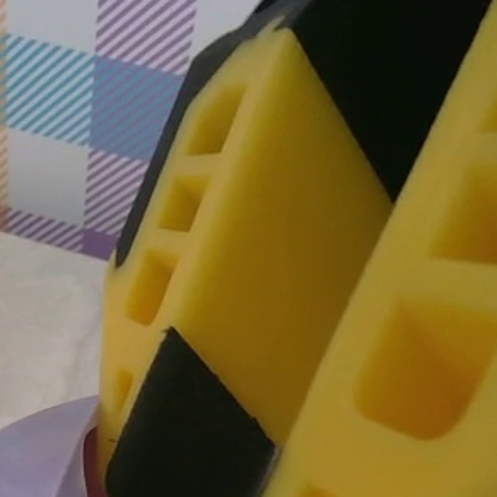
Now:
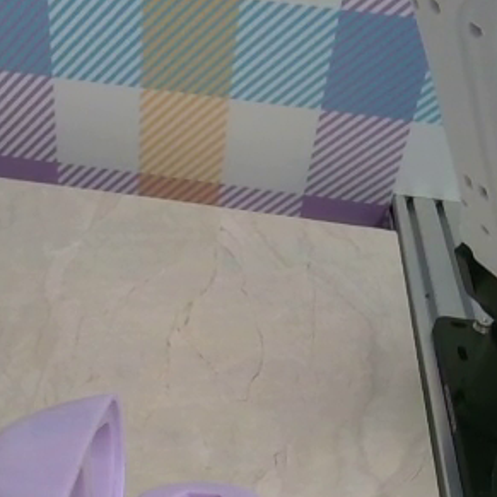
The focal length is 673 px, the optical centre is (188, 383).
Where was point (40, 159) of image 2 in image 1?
hidden
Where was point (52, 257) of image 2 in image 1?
hidden
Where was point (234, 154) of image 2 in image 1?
hidden
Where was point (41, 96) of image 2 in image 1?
hidden
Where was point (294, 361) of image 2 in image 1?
out of view
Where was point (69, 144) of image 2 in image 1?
hidden
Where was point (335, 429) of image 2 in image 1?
out of view
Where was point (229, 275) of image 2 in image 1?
hidden
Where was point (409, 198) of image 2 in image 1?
out of view
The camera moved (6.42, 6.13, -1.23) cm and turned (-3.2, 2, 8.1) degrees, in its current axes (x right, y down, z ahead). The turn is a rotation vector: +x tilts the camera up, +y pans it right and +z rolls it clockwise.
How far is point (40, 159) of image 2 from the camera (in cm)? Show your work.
Same point in image 1: hidden, so can't triangulate
Depth by eye ≈ 71.6 cm
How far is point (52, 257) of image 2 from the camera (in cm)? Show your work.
Same point in image 1: hidden, so can't triangulate
Depth by eye ≈ 55.5 cm
